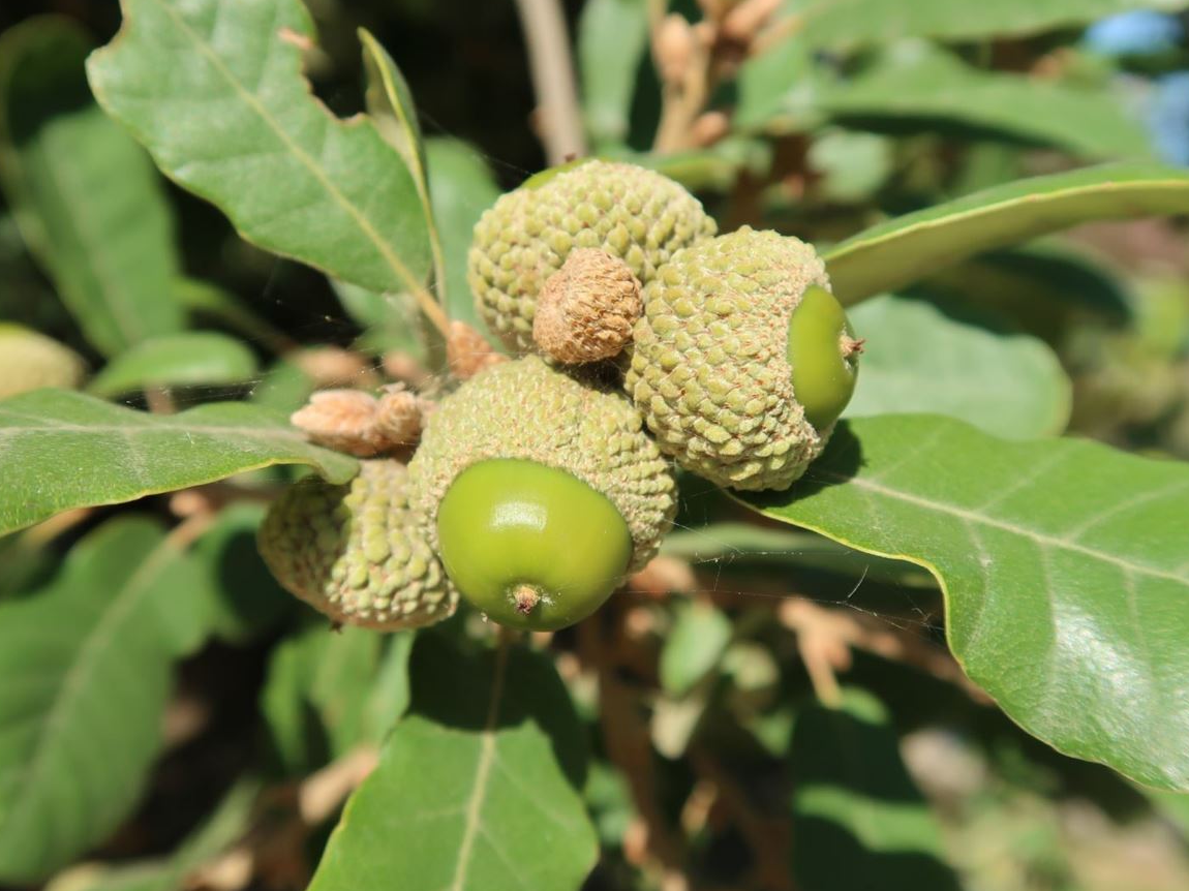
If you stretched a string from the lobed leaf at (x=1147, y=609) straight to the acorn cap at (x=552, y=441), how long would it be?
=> Straight line: 1.6 inches.
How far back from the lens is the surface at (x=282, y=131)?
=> It's about 4.1 inches away.
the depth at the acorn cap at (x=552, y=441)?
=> The camera is 3.4 inches from the acorn cap at (x=552, y=441).
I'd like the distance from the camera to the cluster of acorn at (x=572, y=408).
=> 3.5 inches.
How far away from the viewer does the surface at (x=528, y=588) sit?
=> Its depth is about 3.2 inches.
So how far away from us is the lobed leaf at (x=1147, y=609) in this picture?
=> 3.3 inches.
